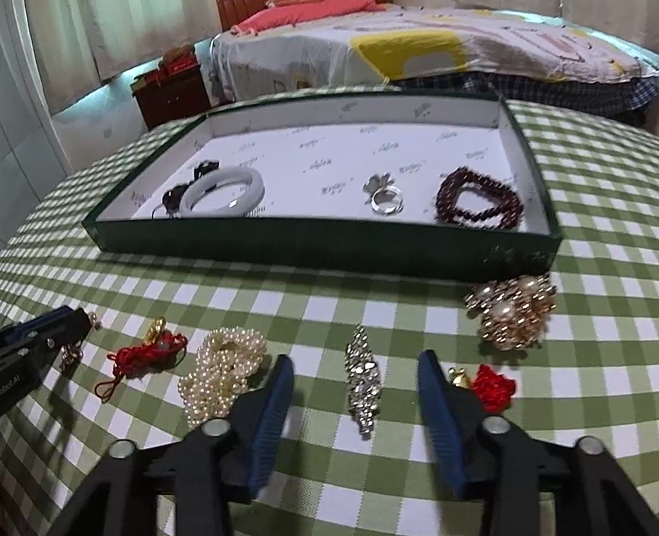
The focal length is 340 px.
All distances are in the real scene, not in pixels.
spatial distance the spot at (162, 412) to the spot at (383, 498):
106 millimetres
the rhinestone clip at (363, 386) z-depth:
123 millimetres
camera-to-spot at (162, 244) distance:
206 millimetres
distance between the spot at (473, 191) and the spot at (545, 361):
126 millimetres
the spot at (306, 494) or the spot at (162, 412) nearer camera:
the spot at (306, 494)
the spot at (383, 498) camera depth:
95 millimetres
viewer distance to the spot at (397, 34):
456 millimetres
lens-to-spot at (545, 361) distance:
117 millimetres
